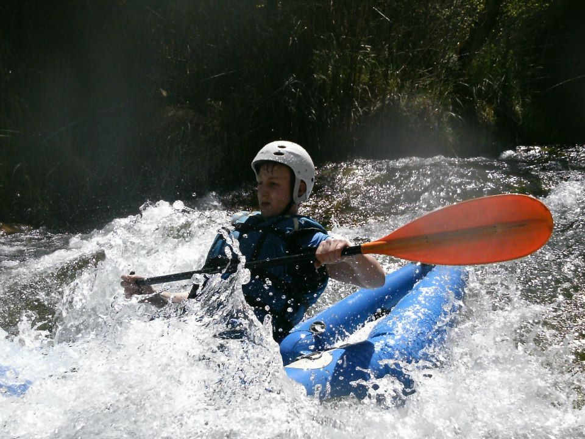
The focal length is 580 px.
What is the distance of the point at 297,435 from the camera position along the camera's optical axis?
2.25 meters

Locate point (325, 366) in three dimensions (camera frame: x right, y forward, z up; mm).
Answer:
(140, 2480, -634)

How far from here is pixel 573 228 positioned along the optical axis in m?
4.60

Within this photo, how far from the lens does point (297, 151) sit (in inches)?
113

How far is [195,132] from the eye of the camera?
6398 millimetres

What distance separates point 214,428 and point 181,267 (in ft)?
7.27

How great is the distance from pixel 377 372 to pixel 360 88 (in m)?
4.63

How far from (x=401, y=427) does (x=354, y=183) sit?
3.68 m

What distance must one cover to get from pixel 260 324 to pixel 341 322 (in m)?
0.75

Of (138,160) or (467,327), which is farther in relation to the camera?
(138,160)

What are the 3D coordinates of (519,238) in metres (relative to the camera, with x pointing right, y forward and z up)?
(1.04, 2.64, -0.09)

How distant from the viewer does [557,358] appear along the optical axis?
3.07m

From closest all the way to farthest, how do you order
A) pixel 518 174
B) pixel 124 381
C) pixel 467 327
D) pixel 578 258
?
pixel 124 381
pixel 467 327
pixel 578 258
pixel 518 174

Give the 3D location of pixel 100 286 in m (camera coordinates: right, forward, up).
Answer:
(-1.26, 3.79, -0.44)

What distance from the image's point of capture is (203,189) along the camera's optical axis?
20.2ft

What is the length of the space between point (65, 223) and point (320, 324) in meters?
3.67

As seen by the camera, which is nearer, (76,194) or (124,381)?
(124,381)

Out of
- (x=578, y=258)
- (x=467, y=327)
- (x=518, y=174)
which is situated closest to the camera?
(x=467, y=327)

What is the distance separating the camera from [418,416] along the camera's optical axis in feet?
7.94

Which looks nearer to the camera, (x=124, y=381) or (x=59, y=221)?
(x=124, y=381)

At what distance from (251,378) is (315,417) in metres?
0.31

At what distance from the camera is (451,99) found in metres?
6.87

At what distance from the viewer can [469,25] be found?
304 inches
